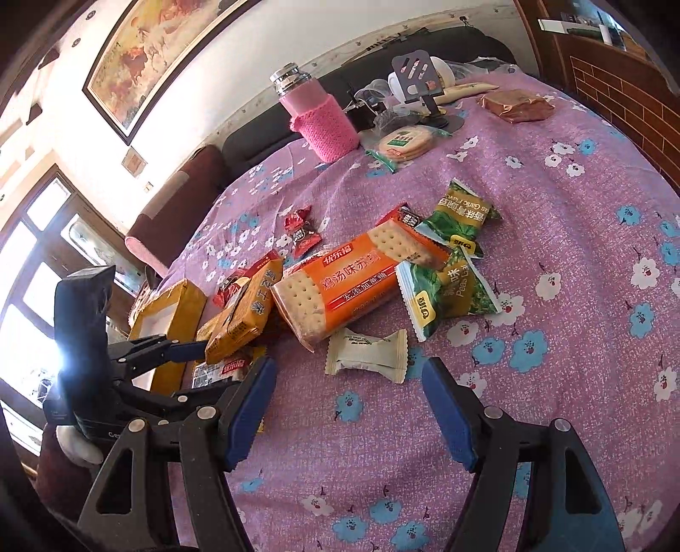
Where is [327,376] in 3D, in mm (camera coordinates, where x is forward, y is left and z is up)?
(183, 15, -61)

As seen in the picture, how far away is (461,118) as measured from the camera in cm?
29.8

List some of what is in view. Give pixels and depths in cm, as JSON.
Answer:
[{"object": "dark sofa", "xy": [264, 136], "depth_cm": 134.5}, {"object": "brown packet", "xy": [517, 106], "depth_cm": 20.8}, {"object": "pink knitted flask", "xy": [323, 119], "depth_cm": 33.5}, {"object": "white candy", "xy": [368, 350], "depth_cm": 15.7}, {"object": "phone stand", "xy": [421, 85], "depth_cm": 26.8}, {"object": "round biscuit pack", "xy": [404, 142], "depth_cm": 29.4}]

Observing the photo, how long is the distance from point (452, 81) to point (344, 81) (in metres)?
1.04

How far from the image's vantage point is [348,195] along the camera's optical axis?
29.4 centimetres

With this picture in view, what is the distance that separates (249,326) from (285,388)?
0.194ft

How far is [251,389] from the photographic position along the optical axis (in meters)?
0.08

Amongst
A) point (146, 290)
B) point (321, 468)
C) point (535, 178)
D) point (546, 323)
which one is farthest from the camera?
point (146, 290)

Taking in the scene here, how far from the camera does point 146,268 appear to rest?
1.92m

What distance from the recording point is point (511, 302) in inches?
5.60

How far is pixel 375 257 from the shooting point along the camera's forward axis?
18.8 centimetres

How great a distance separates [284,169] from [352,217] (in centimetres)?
34.7

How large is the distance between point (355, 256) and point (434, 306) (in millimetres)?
77

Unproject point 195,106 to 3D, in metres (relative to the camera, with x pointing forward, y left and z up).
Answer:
(1.323, 1.126, 1.375)

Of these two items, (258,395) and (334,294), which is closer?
(258,395)

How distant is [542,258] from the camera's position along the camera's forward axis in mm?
140

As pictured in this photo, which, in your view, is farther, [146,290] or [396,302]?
[146,290]

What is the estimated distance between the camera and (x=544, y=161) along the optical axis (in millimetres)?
175
